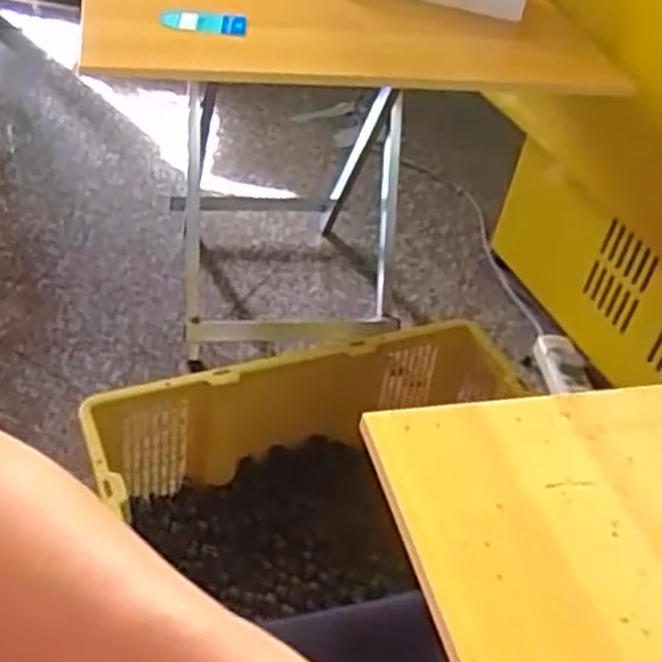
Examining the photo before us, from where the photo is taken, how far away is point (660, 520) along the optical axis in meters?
0.463

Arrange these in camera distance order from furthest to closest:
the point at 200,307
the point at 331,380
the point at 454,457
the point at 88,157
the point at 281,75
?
the point at 88,157 > the point at 200,307 > the point at 331,380 > the point at 281,75 > the point at 454,457

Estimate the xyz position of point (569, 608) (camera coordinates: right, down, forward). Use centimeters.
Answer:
(11.0, 12.7, 42.2)

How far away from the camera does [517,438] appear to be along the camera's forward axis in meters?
0.487

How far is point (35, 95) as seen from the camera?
5.632 ft

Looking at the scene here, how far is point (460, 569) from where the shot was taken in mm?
429

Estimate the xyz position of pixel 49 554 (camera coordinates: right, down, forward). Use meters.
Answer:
(-0.100, 0.079, 0.300)

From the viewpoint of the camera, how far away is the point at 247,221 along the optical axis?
145.9 cm

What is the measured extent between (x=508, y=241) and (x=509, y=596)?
1.354m

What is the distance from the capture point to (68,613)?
11.31 inches

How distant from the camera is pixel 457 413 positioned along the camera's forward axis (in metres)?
0.494

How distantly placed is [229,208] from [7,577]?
1191mm

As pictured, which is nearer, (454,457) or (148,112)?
(454,457)

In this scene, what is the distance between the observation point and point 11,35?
184.1 cm

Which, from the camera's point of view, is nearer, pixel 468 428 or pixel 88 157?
pixel 468 428

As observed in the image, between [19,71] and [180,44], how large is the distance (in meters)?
1.159

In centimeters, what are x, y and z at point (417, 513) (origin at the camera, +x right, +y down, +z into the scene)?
(4.3, 9.1, 44.5)

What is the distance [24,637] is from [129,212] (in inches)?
48.38

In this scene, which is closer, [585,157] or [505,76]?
[505,76]

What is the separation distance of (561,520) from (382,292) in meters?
0.954

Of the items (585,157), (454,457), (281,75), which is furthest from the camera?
(585,157)

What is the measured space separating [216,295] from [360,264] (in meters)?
0.266

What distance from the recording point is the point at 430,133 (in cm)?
168.3
